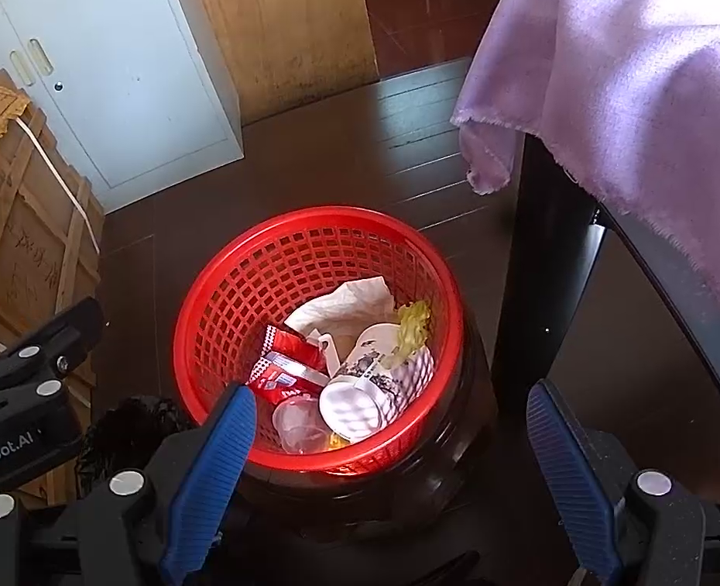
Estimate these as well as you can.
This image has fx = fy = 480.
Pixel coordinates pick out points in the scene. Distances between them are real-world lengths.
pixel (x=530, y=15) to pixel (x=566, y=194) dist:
17cm
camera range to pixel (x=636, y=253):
22cm
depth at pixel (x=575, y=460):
8cm
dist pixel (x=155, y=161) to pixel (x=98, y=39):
42cm
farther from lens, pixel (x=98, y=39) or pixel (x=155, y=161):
pixel (x=155, y=161)
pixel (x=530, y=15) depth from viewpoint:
21cm
